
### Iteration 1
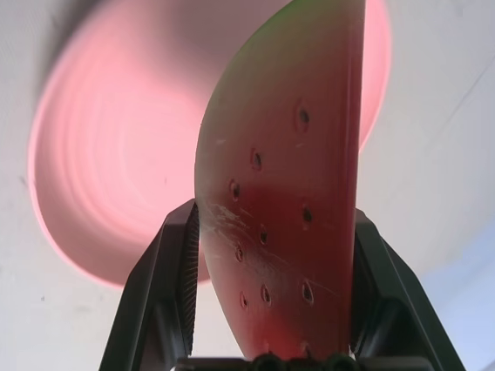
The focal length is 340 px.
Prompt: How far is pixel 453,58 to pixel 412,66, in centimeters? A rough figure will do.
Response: 4

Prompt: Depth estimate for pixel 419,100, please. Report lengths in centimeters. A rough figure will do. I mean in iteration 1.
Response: 26

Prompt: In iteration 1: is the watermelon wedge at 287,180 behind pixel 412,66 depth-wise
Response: No.


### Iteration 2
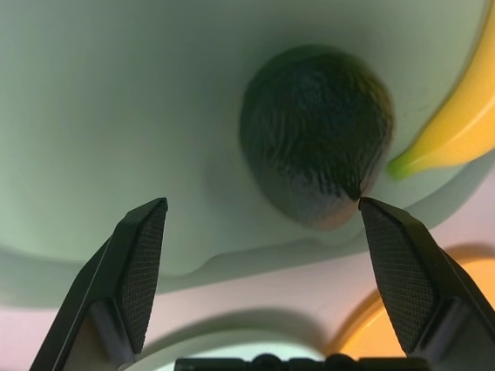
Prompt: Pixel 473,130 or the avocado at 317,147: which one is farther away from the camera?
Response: pixel 473,130

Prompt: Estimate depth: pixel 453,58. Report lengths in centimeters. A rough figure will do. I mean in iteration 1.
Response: 25

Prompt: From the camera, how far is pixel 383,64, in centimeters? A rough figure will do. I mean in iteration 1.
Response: 20


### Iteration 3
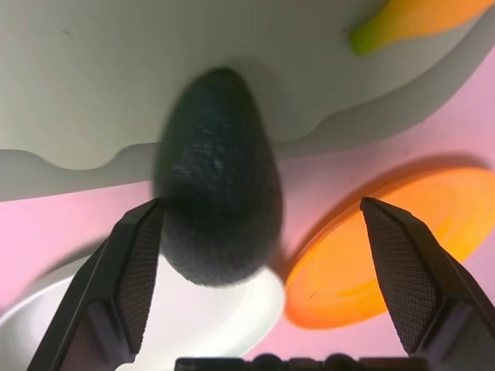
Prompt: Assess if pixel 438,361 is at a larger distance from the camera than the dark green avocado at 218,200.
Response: No.

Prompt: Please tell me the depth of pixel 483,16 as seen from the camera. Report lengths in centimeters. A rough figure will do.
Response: 17

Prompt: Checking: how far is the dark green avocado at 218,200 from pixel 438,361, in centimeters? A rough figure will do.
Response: 8

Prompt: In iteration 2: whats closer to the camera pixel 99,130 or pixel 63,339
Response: pixel 63,339

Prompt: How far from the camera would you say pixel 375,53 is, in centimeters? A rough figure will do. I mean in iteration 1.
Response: 19

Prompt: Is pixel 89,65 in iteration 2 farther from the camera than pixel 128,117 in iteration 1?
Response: No.

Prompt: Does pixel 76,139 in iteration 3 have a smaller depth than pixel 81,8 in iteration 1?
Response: No.

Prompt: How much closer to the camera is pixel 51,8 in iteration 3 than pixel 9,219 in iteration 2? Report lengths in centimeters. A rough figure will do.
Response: 3

